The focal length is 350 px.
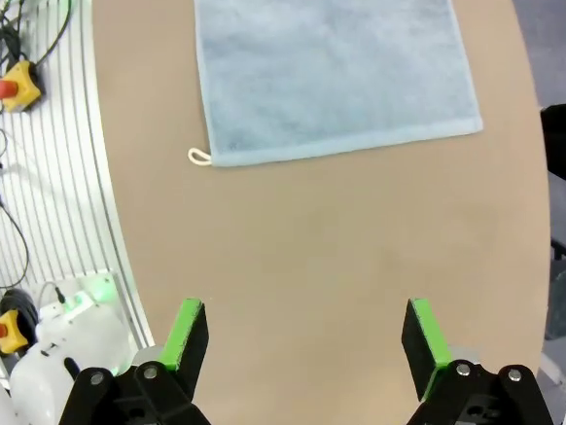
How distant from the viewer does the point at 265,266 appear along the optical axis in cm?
43.7

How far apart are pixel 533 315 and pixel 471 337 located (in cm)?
11.6

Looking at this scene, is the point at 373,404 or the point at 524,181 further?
the point at 373,404

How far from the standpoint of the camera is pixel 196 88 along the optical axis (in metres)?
0.409

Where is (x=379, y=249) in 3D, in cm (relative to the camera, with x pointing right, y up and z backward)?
(12.0, -4.6, -42.6)

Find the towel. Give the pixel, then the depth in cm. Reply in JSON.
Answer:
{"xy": [331, 65], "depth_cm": 39.6}

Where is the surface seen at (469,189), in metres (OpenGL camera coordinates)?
(0.238, 0.031, -0.409)

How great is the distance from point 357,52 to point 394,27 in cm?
6.1

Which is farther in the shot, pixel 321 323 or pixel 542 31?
pixel 542 31

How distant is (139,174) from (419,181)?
35.3 centimetres

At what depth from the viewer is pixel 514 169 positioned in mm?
401

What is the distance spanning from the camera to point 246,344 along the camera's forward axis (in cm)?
45.5

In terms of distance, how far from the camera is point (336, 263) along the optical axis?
43.1cm

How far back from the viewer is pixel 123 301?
600mm

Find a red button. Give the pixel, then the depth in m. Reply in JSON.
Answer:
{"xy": [4, 88], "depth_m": 0.460}

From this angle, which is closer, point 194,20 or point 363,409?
point 194,20

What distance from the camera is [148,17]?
15.65 inches

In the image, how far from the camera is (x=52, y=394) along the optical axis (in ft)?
1.225

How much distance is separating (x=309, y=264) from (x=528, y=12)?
1.608 meters
